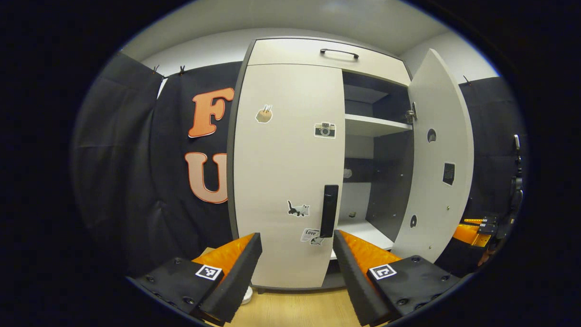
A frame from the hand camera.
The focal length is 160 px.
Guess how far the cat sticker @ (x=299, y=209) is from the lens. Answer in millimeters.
roughly 340 millimeters

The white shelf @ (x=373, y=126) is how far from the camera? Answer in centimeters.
roughly 41.9 centimeters

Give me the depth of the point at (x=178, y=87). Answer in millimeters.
roughly 702 millimeters

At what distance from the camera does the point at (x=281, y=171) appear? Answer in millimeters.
roughly 335 millimeters

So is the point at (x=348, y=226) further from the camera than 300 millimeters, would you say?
yes

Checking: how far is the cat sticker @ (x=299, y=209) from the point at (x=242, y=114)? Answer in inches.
roughly 11.2 inches

